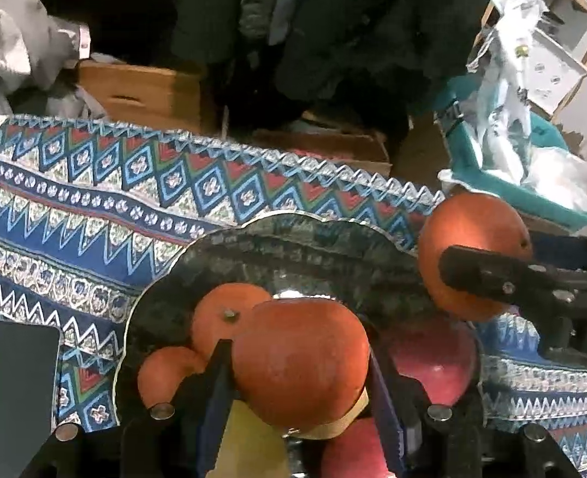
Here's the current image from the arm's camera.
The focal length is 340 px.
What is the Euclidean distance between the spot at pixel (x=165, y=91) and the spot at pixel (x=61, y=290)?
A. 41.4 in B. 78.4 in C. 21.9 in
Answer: C. 21.9 in
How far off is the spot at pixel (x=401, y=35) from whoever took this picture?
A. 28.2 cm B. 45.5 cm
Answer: B. 45.5 cm
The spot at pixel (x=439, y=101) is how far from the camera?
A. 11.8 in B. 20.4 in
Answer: B. 20.4 in
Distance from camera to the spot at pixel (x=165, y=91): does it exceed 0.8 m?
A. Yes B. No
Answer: B. No
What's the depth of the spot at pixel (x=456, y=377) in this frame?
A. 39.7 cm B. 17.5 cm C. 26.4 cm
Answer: B. 17.5 cm
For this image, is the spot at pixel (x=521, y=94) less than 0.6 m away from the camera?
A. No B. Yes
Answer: B. Yes
